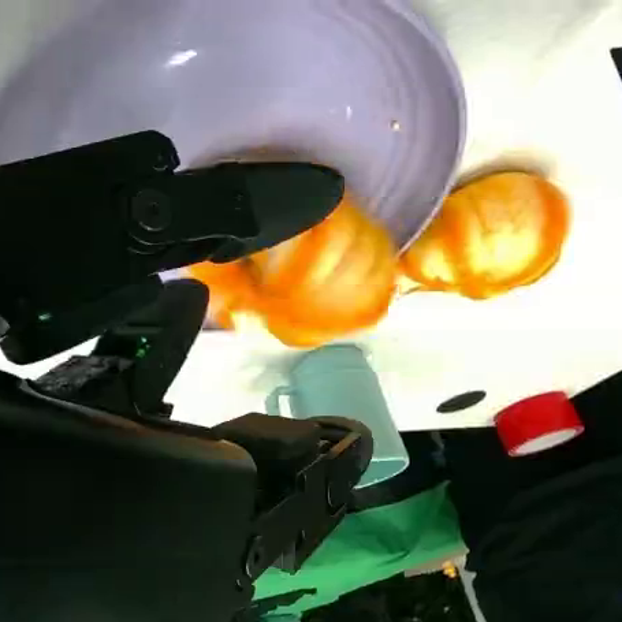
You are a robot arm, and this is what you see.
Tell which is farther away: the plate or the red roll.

the red roll

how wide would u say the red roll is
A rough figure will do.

10 centimetres

